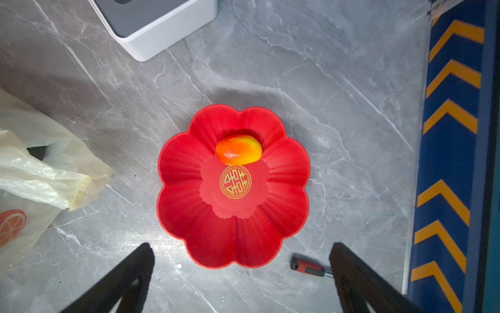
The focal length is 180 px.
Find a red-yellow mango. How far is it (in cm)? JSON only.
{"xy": [238, 150], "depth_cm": 28.8}
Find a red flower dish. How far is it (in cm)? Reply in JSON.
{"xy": [189, 216], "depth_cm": 30.0}
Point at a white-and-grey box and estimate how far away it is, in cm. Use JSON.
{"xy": [162, 35], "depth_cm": 28.9}
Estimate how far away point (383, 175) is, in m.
0.367
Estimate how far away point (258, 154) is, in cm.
30.3
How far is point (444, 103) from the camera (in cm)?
39.0
